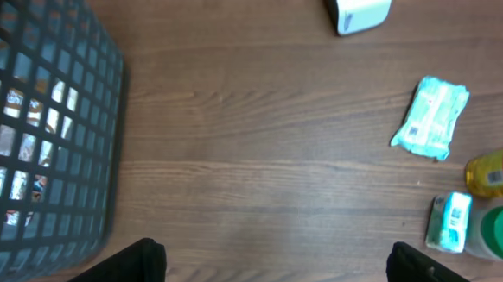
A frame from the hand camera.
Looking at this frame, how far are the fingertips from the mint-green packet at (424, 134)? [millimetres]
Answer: 398 millimetres
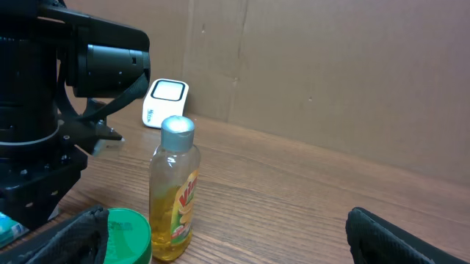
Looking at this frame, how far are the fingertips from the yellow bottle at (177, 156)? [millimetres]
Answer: 138 millimetres
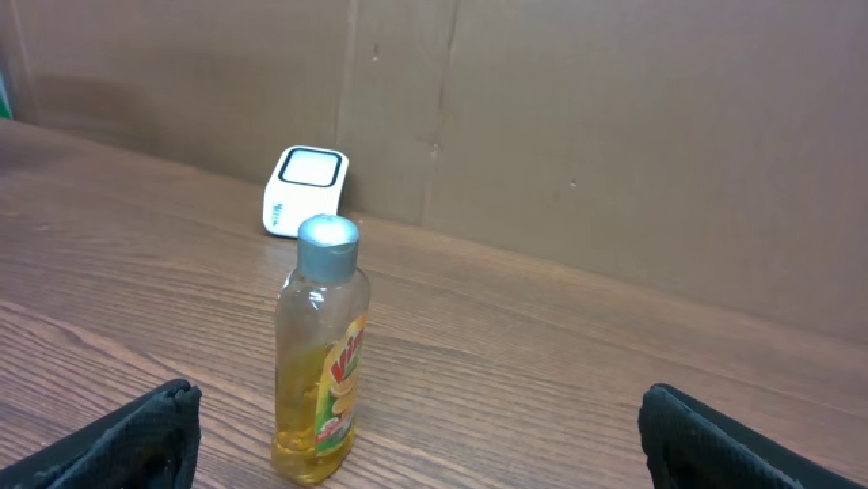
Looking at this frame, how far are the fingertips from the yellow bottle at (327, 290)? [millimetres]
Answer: 139 millimetres
